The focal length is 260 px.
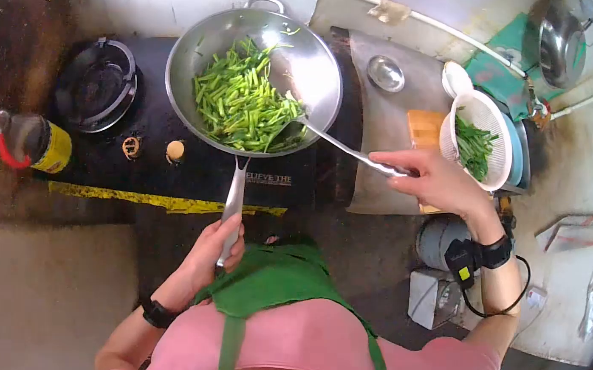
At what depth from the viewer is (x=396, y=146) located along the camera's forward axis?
2.031 ft

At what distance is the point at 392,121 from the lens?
61.9cm

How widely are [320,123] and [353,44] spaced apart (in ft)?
1.068

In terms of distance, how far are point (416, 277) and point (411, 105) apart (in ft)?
3.808

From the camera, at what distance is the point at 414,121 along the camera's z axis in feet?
2.096

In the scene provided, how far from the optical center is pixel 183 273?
1.080 feet

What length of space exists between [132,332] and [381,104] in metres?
0.700

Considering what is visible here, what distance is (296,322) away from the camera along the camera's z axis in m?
0.228

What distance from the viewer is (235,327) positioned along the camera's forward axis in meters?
0.224

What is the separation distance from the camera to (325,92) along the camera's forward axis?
523mm

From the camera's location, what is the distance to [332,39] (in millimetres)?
658

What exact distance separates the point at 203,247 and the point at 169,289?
83 mm

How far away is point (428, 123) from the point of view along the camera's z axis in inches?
25.93

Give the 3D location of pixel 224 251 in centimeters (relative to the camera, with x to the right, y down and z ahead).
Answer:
(-10.8, 10.3, 38.2)

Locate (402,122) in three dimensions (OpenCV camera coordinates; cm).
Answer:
(28.3, -15.5, 62.9)

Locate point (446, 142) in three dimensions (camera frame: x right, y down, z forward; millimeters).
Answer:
(397, -101, 594)
